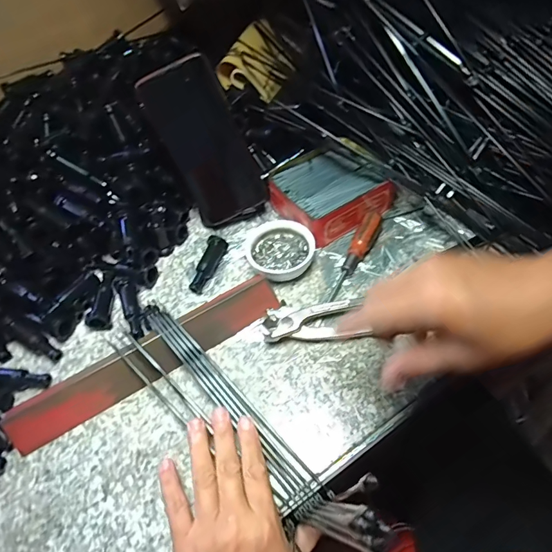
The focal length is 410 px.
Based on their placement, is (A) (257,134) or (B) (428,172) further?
(A) (257,134)

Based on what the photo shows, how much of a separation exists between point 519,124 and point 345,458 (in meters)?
0.363

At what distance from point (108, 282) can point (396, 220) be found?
0.336m

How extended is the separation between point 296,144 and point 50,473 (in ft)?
1.413

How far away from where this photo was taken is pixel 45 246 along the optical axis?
0.436 metres

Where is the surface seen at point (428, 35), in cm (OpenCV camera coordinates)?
(16.1, -25.4, 43.5)

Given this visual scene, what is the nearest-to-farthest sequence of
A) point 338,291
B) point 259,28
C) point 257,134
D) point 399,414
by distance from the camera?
1. point 399,414
2. point 338,291
3. point 257,134
4. point 259,28

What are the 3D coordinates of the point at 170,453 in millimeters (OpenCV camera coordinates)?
(-88, 148, 344)

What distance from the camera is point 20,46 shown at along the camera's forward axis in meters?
0.580

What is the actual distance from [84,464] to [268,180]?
0.341 meters

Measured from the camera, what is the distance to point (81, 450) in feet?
1.150

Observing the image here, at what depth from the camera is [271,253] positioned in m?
0.458

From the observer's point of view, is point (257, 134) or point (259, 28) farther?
point (259, 28)

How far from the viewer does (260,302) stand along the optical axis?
1.378 ft

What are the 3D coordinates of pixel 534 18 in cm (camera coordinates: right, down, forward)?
(26.7, -26.6, 42.4)

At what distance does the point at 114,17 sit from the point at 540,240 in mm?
644

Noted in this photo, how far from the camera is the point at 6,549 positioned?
31.1 cm

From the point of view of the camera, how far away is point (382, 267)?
443 millimetres

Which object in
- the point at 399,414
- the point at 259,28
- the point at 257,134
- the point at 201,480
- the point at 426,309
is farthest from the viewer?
the point at 259,28

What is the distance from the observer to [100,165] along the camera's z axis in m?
0.488

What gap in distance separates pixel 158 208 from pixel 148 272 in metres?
0.080

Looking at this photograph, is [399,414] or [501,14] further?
[501,14]

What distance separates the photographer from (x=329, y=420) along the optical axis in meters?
0.350
